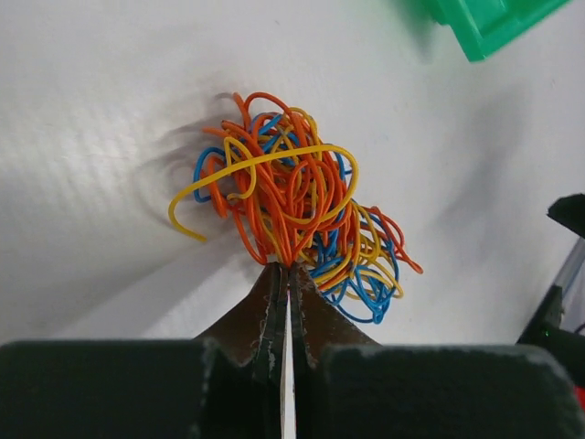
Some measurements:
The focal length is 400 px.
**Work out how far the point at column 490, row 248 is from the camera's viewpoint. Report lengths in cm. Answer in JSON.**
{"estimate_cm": 36.0}

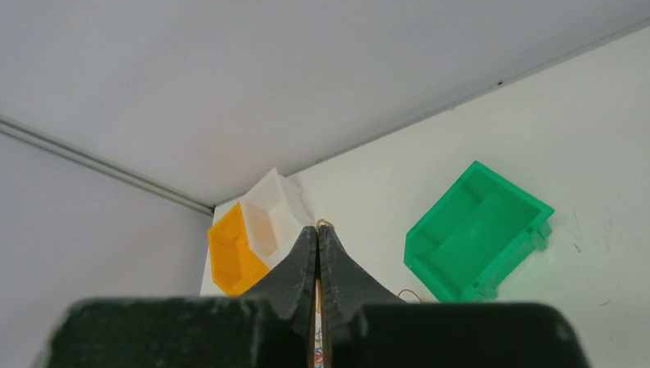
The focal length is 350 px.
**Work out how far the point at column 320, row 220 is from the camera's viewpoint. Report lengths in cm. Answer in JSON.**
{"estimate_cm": 72.6}

